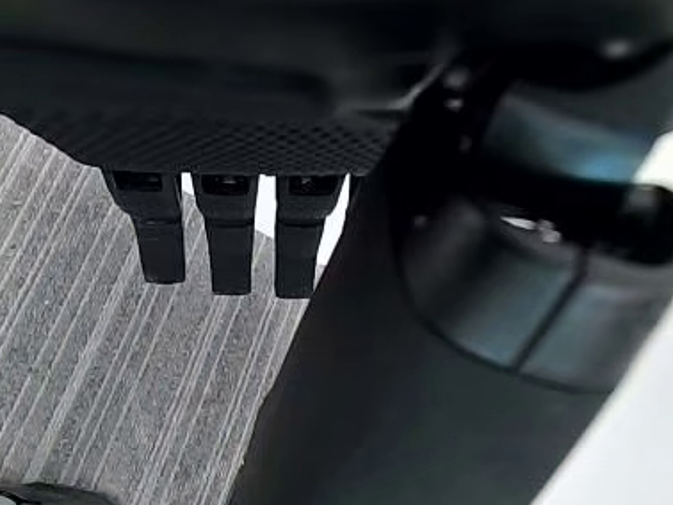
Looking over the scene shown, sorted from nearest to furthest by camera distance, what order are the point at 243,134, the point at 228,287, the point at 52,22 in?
1. the point at 52,22
2. the point at 243,134
3. the point at 228,287

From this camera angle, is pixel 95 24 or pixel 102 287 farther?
pixel 102 287

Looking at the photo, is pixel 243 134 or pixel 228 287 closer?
pixel 243 134

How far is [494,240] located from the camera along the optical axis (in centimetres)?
4.5

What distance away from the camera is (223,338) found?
0.62 metres

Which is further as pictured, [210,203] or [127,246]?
[127,246]

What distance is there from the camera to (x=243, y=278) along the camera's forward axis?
0.19m

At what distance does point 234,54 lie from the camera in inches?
1.96

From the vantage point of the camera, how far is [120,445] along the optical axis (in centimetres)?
52.7

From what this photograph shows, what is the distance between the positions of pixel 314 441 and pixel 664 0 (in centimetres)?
4.9

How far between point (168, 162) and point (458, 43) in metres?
0.05

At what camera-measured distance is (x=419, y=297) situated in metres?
0.05

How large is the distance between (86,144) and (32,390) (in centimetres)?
53.3

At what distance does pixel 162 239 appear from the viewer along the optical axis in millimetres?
150

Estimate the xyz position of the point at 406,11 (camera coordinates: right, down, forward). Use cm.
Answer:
(0.5, -1.9, 4.8)

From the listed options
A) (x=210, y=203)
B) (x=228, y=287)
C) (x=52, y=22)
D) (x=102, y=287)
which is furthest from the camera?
(x=102, y=287)

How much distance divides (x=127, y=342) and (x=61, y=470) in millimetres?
152

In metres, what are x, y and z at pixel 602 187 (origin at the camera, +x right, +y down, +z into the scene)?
(0.024, -0.005, 0.052)

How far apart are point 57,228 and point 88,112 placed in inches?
22.87

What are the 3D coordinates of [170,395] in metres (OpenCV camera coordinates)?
(-0.188, 0.162, 0.568)

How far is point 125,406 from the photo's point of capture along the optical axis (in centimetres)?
54.2

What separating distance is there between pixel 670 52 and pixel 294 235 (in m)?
0.11

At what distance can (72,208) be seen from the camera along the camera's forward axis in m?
0.58
